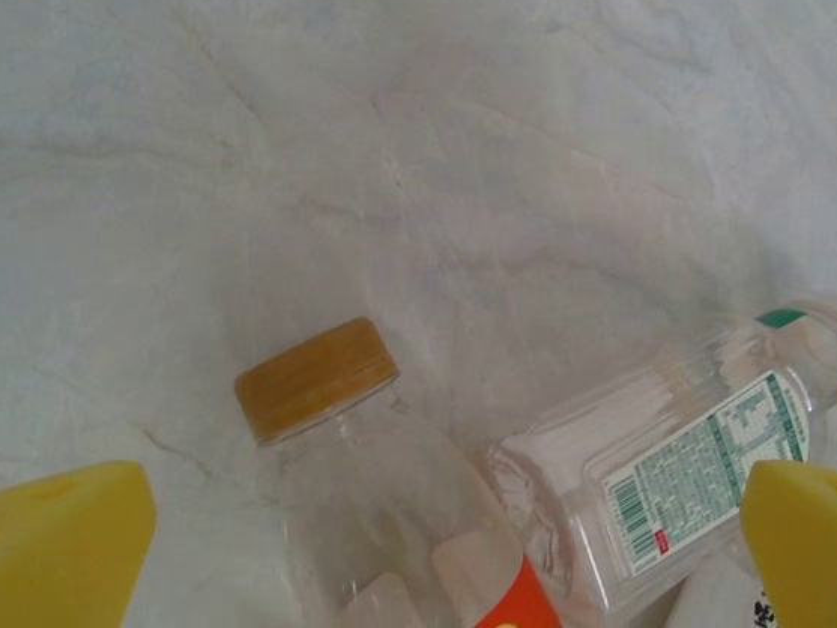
An arrow in the image starts at the orange-white label at column 526, row 606 and ends at the green-white label at column 682, row 489. Ignoring vertical movement, which way does it point, right or left?
Right.
To slide the orange-white label at column 526, row 606 horizontally in the image until it touches the green-white label at column 682, row 489, which way does the orange-white label at column 526, row 606 move, right or left?
Right.
